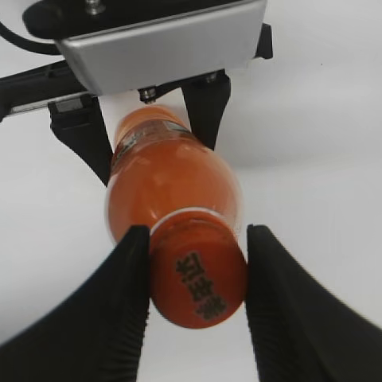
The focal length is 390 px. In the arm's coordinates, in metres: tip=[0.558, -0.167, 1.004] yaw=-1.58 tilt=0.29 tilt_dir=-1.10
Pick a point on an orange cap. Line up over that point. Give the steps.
Orange cap: at (197, 275)
Going straight down, the gripper lands at: (199, 258)
Gap right in the picture ≈ -0.005 m
Gap up in the picture ≈ 0.004 m
Picture right, in the arm's axes = (cos(yaw), sin(yaw)) = (cos(-1.58), sin(-1.58)) = (-0.009, -1.000)
Picture up, in the arm's axes = (-sin(yaw), cos(yaw)) = (1.000, -0.009)
Move = gap right × picture right + gap up × picture up = -0.005 × (-0.009, -1.000) + 0.004 × (1.000, -0.009) = (0.004, 0.005) m
Target = tip + move = (0.558, -0.167) + (0.004, 0.005) = (0.562, -0.162) m
Length of the move = √(0.004² + 0.005²) = 0.006 m
Lined up before the move (within 0.02 m)? 0.006 < 0.02, so yes
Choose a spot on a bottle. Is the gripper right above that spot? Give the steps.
Bottle: at (169, 175)
Going straight down, the gripper lands at: (199, 258)
Gap right in the picture ≈ -0.003 m
Gap up in the picture ≈ 0.019 m
Picture right, in the arm's axes = (cos(yaw), sin(yaw)) = (cos(-1.58), sin(-1.58)) = (-0.009, -1.000)
Picture up, in the arm's axes = (-sin(yaw), cos(yaw)) = (1.000, -0.009)
Move = gap right × picture right + gap up × picture up = -0.003 × (-0.009, -1.000) + 0.019 × (1.000, -0.009) = (0.019, 0.003) m
Target = tip + move = (0.558, -0.167) + (0.019, 0.003) = (0.577, -0.164) m
Length of the move = √(0.019² + 0.003²) = 0.019 m
Lined up (within 0.02 m)? 0.019 < 0.02, so yes
